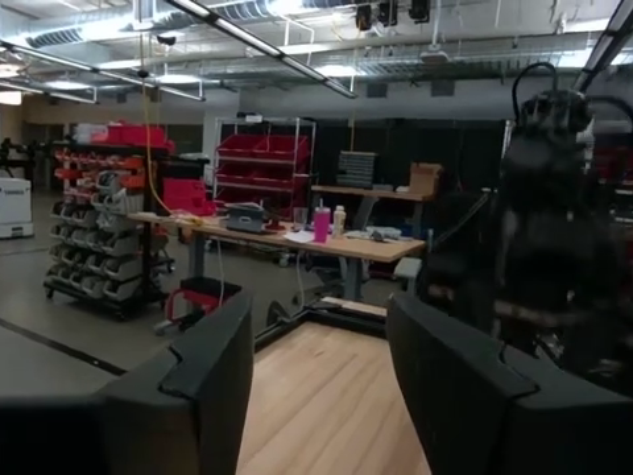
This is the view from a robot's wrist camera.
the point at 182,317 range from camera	2.95 m
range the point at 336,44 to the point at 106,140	2.81 m
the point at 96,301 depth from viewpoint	3.08 m
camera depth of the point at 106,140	2.98 m
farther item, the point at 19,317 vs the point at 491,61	the point at 491,61
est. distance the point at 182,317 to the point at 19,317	1.17 m
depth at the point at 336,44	4.69 m
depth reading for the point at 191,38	4.94 m
